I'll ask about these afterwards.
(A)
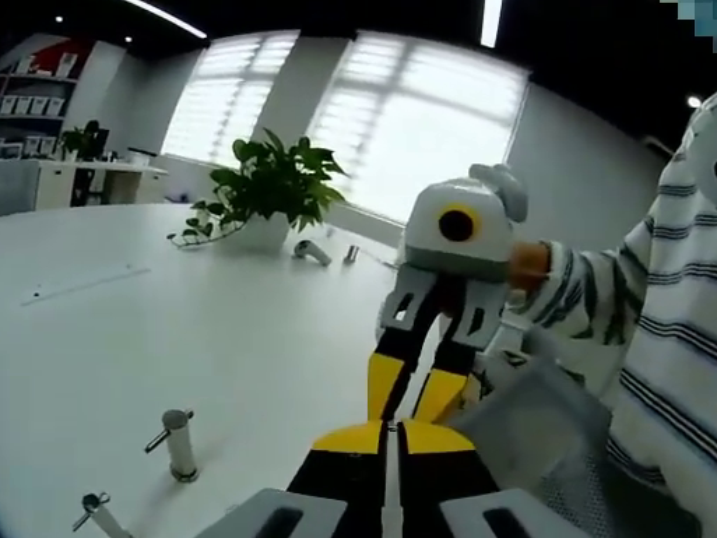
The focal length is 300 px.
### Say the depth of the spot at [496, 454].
about 0.24 m

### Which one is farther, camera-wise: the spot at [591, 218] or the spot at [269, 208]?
the spot at [591, 218]

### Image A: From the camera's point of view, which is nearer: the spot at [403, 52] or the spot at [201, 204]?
the spot at [201, 204]

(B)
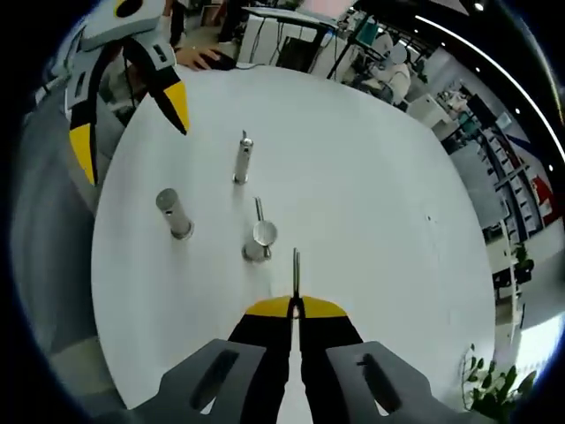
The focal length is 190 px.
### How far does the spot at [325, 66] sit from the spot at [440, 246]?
about 1.96 m

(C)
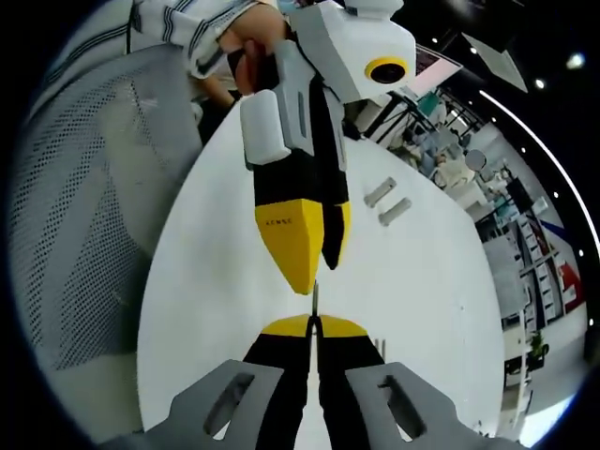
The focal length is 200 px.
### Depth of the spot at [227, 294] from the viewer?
about 0.17 m

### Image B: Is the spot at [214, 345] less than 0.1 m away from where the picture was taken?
yep

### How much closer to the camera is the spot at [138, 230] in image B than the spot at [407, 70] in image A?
2.08 m

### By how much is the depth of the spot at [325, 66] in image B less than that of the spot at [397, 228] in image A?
0.92 m

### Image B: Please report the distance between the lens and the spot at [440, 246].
about 0.32 m

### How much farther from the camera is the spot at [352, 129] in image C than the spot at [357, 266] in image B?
0.23 m

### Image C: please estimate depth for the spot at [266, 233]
about 0.08 m

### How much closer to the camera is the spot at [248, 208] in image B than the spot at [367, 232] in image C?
0.10 m

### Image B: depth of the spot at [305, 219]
about 0.23 m

